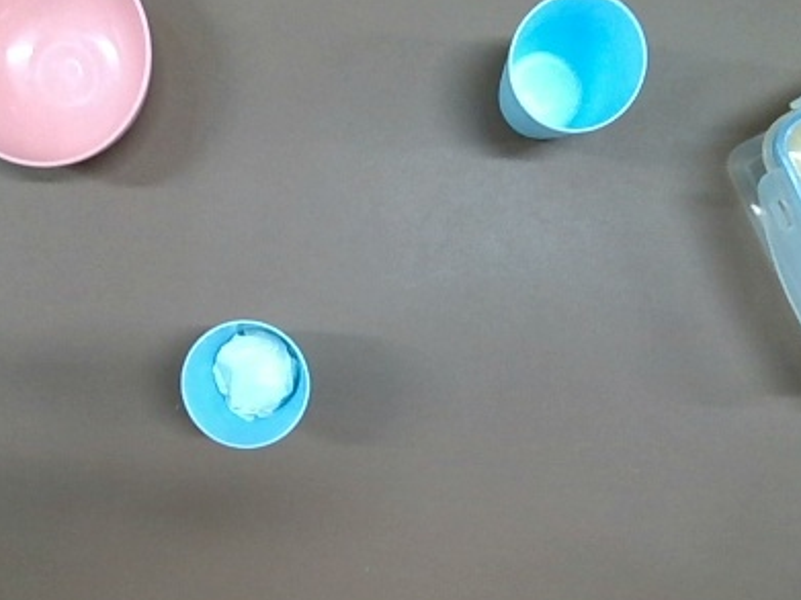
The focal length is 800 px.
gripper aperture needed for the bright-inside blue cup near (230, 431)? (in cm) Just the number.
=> 8.3
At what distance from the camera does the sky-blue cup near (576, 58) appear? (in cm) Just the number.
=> 50.1
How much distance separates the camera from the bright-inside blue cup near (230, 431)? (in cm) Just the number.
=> 52.0
